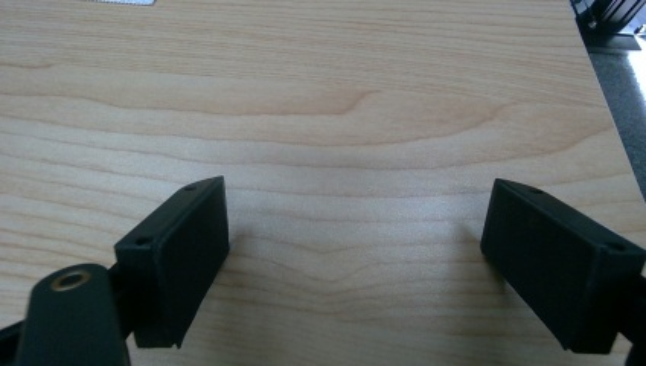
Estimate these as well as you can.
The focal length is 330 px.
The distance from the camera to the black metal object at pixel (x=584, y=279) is 66 mm.
